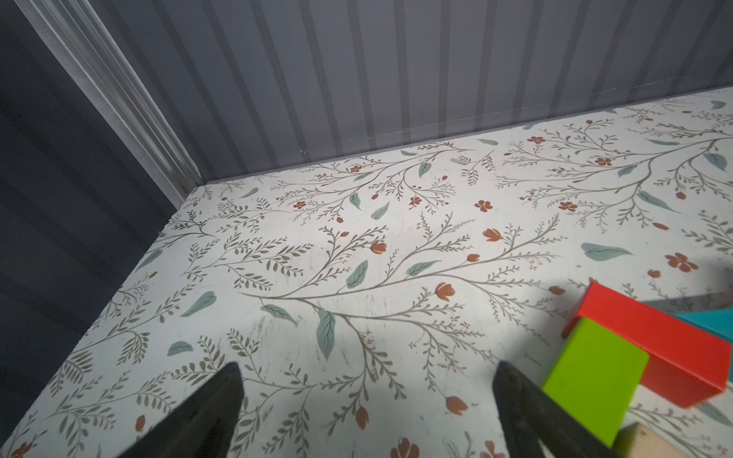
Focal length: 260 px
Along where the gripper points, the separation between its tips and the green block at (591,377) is 1.9 cm.
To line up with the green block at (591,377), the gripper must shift right.
